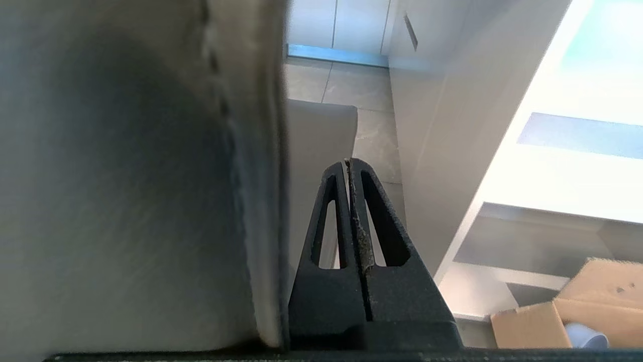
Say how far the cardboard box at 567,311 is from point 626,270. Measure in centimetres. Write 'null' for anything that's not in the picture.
13.1 centimetres
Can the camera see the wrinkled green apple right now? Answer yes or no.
No
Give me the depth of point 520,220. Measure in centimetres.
93.5 centimetres
